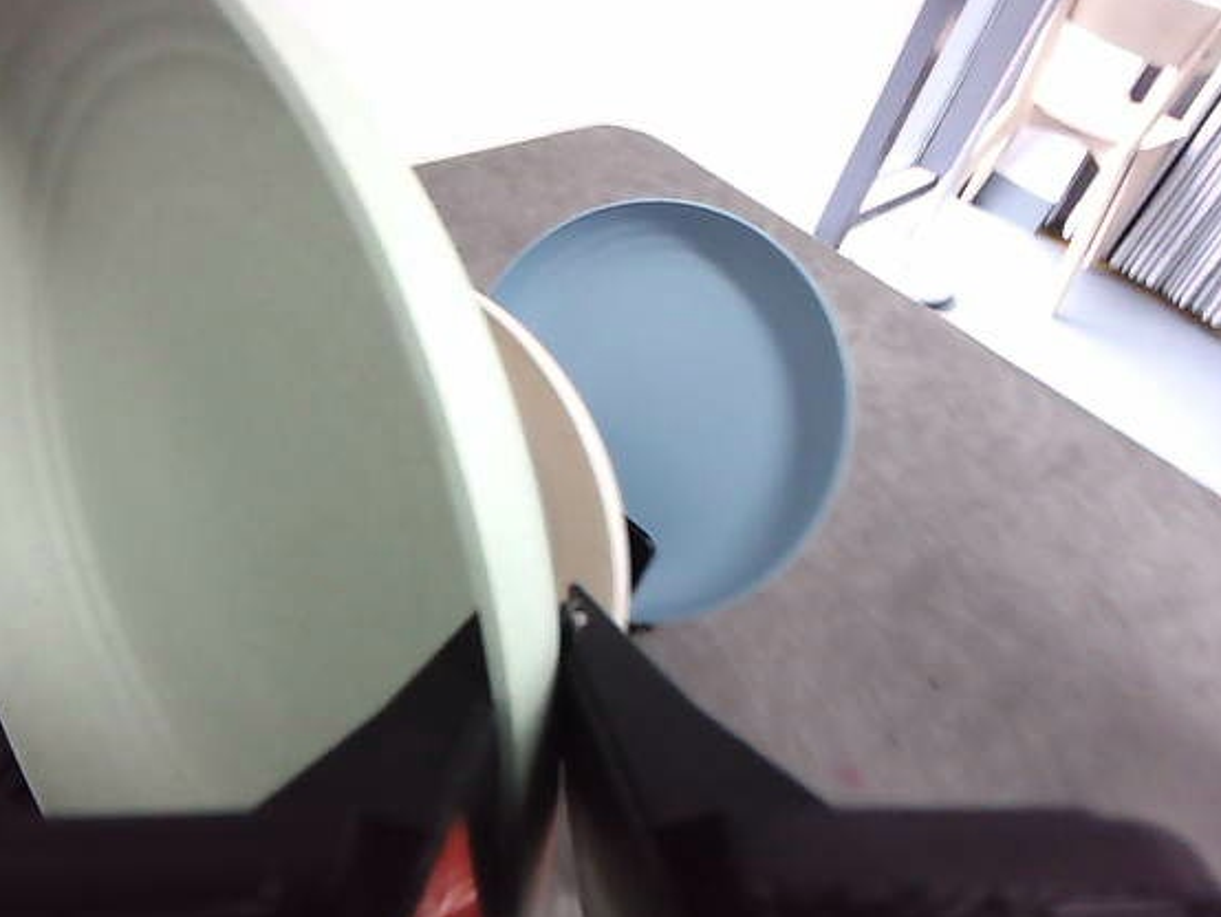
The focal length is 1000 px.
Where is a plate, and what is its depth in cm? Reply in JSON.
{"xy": [695, 340], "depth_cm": 49.2}
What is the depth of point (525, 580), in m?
0.104
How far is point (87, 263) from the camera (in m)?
0.206
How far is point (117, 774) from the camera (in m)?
0.222
